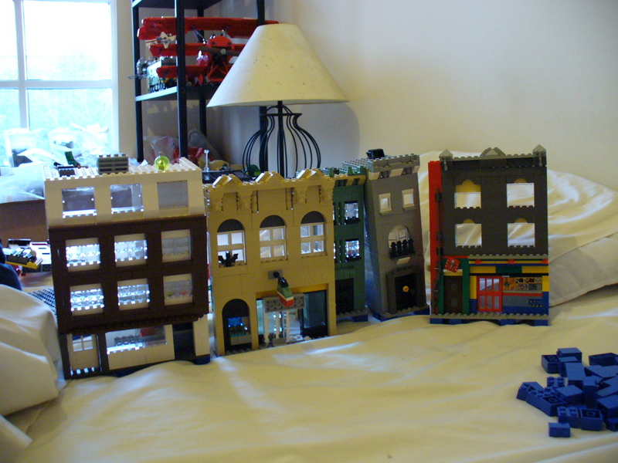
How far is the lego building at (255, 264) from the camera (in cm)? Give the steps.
Edge pixels: (269, 172), (269, 346)
Actual size ≈ 20.9 cm
Size in the image = 346 - 172 = 174 px
Focal length ≈ 660 px
Depth = focal length · actual size / size in the image = 660 · 20.9 / 174 = 79.3 cm
